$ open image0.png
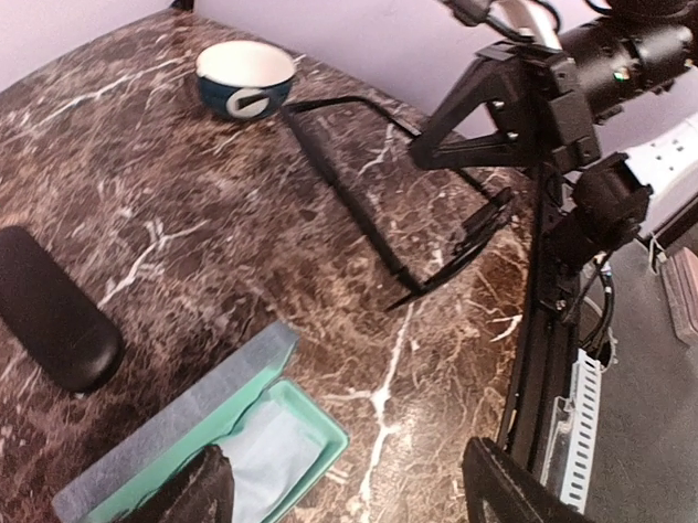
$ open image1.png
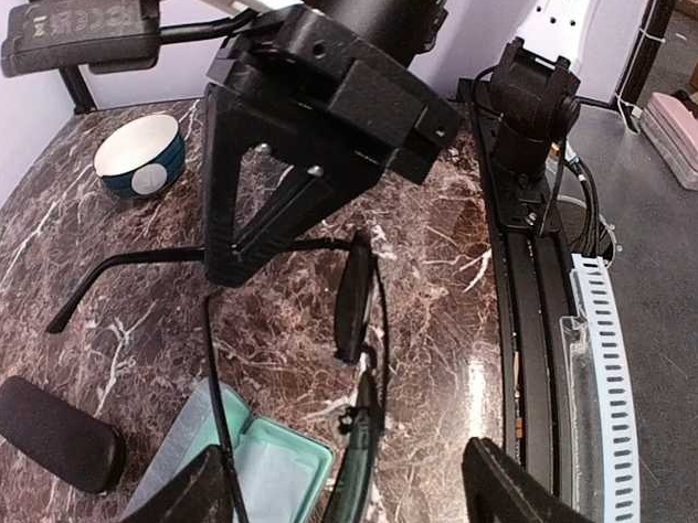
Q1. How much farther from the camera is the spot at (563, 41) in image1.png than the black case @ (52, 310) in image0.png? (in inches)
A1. 2.2 inches

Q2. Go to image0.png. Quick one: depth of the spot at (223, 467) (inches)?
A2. 3.2 inches

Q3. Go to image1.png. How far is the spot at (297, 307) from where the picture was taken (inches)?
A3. 12.6 inches

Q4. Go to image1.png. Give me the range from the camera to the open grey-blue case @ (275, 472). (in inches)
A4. 9.2 inches

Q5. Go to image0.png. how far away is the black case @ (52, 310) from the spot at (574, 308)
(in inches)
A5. 19.7 inches

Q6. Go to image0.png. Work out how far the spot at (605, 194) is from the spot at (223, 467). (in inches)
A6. 16.0 inches

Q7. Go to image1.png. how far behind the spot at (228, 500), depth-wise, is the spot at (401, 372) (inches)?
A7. 8.1 inches

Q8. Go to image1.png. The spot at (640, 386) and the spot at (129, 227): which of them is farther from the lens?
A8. the spot at (129, 227)

